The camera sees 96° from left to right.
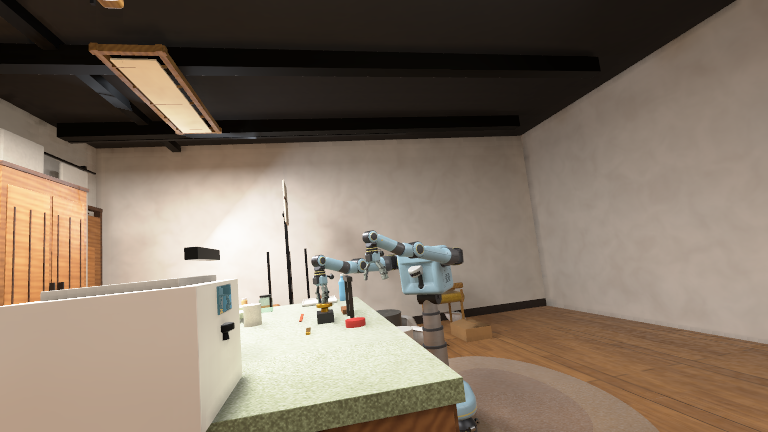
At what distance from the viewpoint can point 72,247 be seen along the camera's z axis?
3.652 meters

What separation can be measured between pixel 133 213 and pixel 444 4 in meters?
5.199

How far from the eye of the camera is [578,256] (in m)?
5.541

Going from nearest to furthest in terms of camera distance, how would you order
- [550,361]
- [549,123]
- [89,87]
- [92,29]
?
[92,29], [550,361], [89,87], [549,123]

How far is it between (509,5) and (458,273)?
421.0cm

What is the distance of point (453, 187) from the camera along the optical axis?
6.336 m

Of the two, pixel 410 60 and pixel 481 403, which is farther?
pixel 410 60

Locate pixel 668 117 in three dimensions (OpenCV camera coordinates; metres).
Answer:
(3.289, -1.139, 4.012)

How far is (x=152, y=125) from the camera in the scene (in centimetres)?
445.2

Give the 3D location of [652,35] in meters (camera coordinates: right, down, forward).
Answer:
(2.900, -1.950, 3.749)

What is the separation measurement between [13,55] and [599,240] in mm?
6799

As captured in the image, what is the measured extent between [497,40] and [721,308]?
364.0cm

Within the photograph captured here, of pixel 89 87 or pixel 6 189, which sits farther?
pixel 89 87

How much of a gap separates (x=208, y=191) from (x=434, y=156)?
386.7 centimetres

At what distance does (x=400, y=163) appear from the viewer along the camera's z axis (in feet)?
20.345

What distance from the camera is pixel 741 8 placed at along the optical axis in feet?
10.763

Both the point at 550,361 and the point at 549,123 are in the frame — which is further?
the point at 549,123

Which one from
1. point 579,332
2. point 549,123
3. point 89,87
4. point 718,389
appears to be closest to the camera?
point 718,389

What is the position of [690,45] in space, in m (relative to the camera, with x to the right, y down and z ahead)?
(3.295, -1.833, 3.731)

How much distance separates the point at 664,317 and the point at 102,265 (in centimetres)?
761.6

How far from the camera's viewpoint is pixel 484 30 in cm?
336.8

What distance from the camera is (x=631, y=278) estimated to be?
15.220 ft

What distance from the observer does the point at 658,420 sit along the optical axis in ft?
7.069
